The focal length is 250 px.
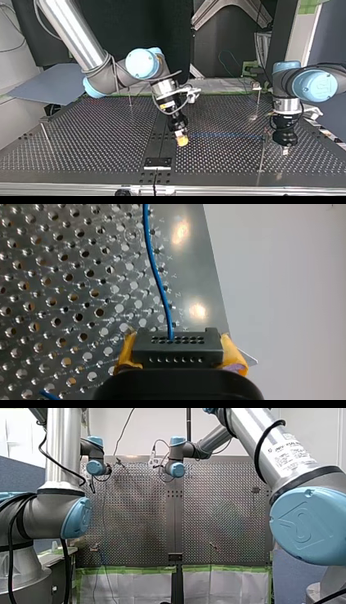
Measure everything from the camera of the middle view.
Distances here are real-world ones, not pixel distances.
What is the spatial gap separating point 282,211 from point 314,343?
0.169 meters

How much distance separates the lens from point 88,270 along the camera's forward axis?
0.810 ft

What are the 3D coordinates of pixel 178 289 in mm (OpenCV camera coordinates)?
(5, -13, 264)

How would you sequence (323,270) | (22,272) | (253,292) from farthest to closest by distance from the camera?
(323,270) > (253,292) > (22,272)

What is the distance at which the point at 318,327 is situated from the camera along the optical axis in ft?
1.043

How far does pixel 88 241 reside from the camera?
0.808 feet

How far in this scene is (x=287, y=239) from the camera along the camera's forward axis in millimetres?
309

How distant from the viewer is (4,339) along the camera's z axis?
0.747 ft

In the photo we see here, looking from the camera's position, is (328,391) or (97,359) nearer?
(97,359)

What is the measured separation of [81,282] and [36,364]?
0.087 m

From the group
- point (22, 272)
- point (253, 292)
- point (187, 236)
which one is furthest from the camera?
point (253, 292)

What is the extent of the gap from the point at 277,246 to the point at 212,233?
86 mm

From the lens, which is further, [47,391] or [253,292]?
[253,292]

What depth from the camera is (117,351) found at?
249 mm

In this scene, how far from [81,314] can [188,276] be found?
0.116 metres

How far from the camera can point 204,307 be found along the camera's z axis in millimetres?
270

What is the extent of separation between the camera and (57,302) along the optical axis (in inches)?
9.39

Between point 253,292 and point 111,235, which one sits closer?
point 111,235

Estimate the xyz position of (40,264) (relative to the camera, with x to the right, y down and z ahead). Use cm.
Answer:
(-12.5, -3.5, 23.7)

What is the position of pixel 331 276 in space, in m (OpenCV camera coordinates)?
(0.205, -0.032, 0.323)

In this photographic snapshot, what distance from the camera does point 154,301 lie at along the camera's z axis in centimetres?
25.8

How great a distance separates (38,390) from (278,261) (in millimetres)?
297

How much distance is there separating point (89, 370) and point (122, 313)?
0.207ft
